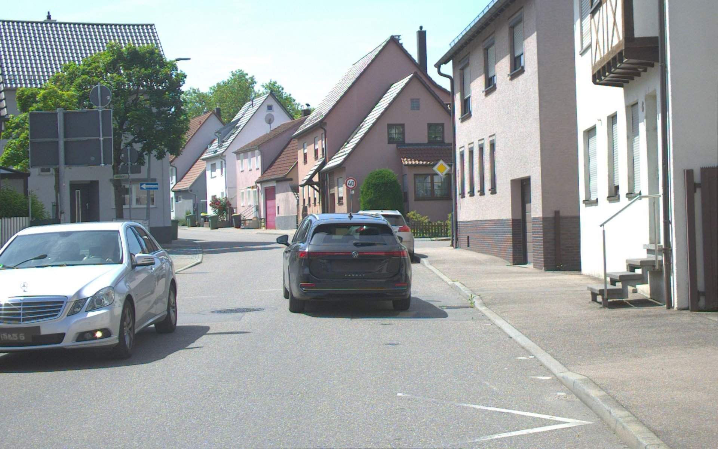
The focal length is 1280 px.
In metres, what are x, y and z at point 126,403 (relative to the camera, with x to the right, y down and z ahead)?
(-1.86, 1.47, 10.35)

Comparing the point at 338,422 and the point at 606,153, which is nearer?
the point at 338,422

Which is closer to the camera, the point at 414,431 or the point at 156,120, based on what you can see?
the point at 414,431

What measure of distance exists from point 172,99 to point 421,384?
1594 inches

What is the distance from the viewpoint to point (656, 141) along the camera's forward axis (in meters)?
18.7

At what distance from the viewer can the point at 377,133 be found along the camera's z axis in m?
65.3

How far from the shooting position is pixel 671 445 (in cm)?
763

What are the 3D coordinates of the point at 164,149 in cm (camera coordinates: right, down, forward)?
(-770, -282, 5142)

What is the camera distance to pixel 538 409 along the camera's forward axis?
984 cm

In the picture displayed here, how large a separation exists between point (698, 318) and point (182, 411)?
8160mm

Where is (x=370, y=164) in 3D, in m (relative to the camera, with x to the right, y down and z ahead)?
(0.69, -2.83, 65.18)

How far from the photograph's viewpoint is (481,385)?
1117 centimetres

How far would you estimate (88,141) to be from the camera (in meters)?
34.5

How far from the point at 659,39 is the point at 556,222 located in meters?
12.2

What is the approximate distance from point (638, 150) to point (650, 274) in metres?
3.28

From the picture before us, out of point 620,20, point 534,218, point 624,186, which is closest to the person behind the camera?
point 620,20

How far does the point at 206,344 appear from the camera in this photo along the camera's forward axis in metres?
14.9

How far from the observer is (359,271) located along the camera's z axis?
17717mm

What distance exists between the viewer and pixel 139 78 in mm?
50184

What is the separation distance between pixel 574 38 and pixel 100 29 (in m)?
33.6

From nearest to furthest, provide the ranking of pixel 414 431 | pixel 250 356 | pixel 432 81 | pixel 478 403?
pixel 414 431 → pixel 478 403 → pixel 250 356 → pixel 432 81

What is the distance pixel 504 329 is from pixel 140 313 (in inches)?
198

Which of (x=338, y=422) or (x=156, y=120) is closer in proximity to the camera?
(x=338, y=422)
